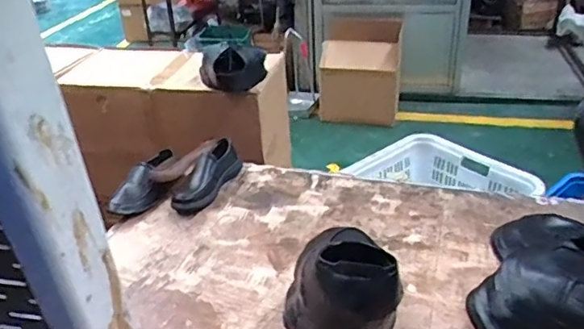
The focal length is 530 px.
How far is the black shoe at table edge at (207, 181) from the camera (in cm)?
138.2
